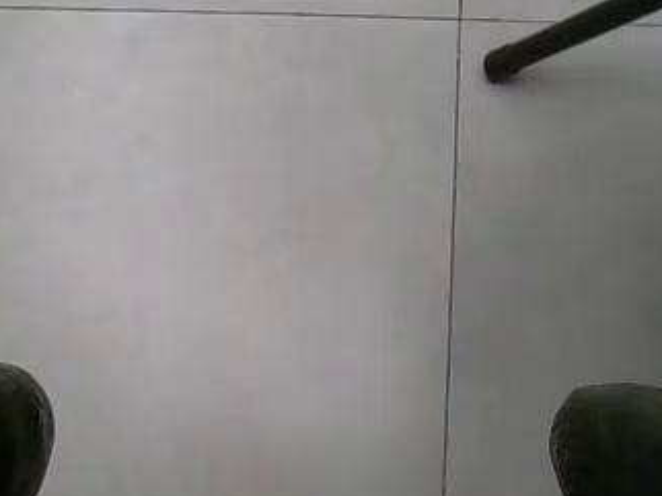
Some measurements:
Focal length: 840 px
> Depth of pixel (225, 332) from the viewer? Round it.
Close to 26 in.
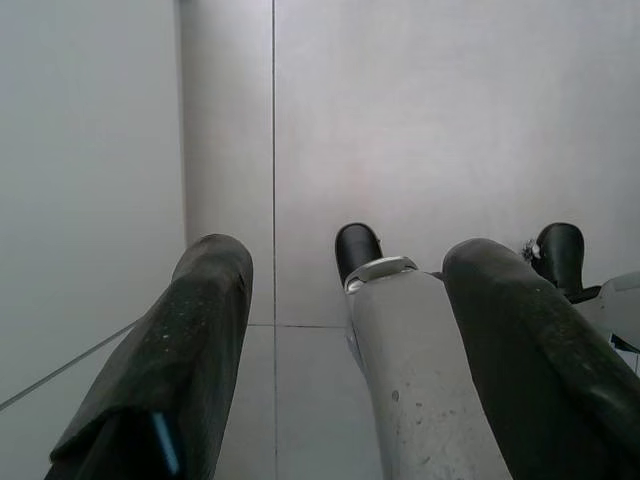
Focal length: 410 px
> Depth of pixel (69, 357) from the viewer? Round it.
Close to 14 in.
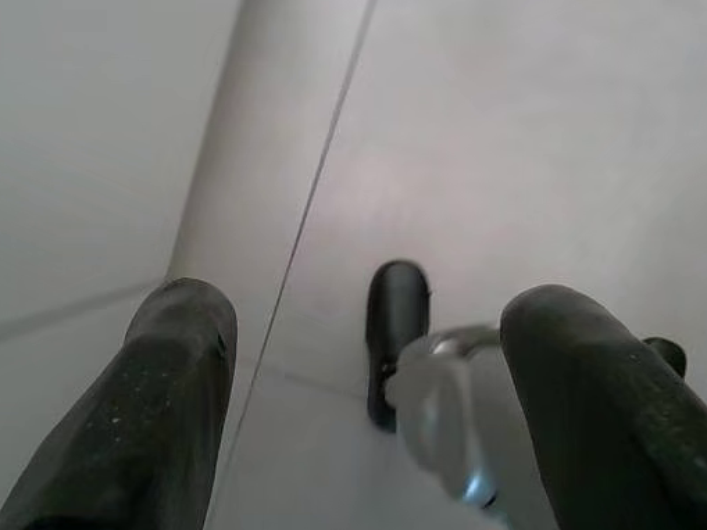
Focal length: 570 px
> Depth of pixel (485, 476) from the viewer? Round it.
Close to 11 in.
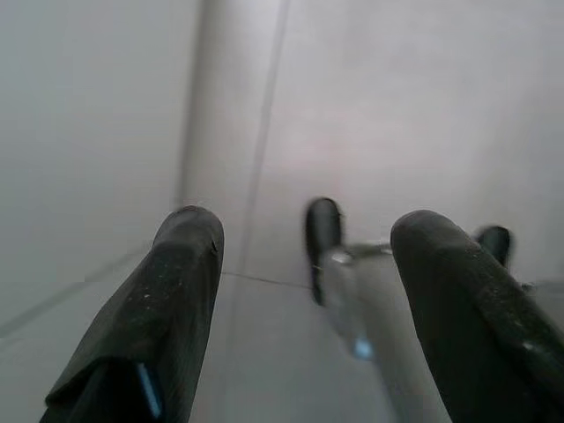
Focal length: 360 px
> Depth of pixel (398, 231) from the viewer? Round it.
Close to 4 in.
